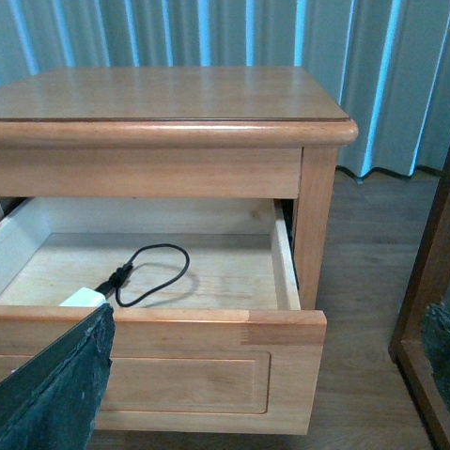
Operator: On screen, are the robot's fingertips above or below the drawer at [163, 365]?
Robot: In the 2D image, the robot's fingertips are above the drawer at [163, 365].
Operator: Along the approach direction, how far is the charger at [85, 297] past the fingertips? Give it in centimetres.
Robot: Roughly 24.6 cm.
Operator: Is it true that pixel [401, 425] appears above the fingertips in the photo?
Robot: No.
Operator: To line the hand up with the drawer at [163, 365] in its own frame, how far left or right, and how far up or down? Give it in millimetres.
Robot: The alignment correction needed for the drawer at [163, 365] in gripper coordinates is 60 mm left and 170 mm down.
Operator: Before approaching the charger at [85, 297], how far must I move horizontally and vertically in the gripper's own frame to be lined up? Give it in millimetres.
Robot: It's 171 mm left and 205 mm down in the gripper's frame.
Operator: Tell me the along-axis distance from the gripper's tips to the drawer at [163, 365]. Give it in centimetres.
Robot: 12.4 cm along the approach axis.
